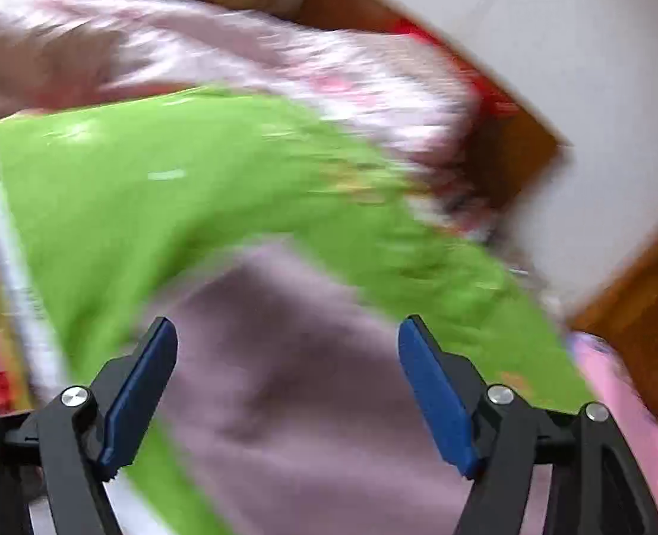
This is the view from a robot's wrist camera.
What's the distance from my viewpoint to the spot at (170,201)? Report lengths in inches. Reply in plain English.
Measured from the camera, the spot at (170,201) is 8.8 inches away.

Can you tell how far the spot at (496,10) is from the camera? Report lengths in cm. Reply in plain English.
From where the picture was taken, the spot at (496,10) is about 121.3 centimetres away.

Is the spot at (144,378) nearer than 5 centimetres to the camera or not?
no

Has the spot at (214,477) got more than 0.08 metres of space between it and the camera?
yes

